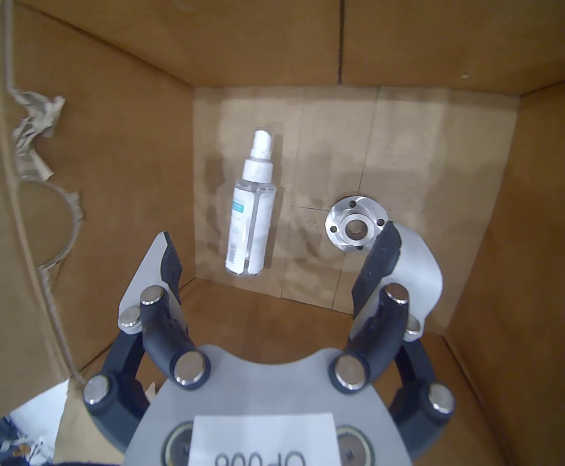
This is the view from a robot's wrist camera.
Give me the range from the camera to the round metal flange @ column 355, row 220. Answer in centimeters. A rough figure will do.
19
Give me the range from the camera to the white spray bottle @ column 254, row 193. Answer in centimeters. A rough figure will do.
18
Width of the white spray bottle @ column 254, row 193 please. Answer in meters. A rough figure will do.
0.04
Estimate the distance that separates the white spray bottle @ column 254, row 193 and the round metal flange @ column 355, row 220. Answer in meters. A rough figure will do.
0.10
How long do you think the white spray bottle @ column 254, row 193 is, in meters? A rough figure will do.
0.13
